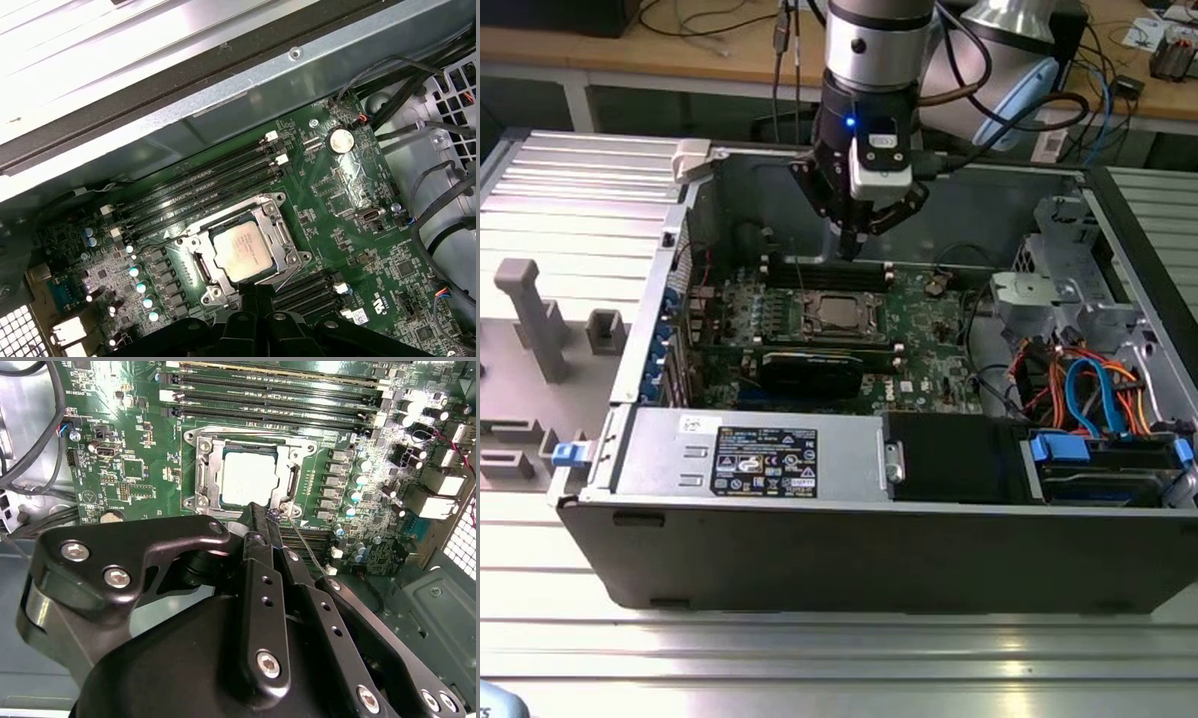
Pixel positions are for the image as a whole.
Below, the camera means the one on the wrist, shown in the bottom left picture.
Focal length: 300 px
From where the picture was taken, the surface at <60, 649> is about 7 cm away.
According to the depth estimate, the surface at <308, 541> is 27 cm from the camera.
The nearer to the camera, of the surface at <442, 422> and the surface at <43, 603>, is the surface at <43, 603>.
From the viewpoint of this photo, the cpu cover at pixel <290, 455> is 23 cm away.
